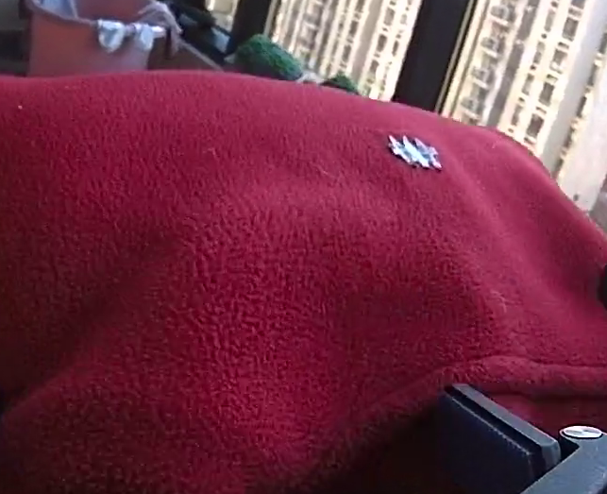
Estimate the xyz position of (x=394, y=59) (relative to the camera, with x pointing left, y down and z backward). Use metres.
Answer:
(-0.211, -0.419, -1.550)

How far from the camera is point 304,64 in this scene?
5.919 feet

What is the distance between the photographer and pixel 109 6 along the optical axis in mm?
2027

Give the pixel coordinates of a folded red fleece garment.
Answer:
(210, 278)

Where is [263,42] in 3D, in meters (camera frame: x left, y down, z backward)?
(0.095, -0.521, -1.750)

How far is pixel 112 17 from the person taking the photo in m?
2.052

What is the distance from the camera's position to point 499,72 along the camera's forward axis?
52.73 inches

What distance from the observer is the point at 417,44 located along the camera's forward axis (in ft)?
4.617

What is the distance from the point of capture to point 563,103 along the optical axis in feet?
4.090

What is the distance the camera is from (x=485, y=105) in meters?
1.377

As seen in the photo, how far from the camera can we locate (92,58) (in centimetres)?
174.6
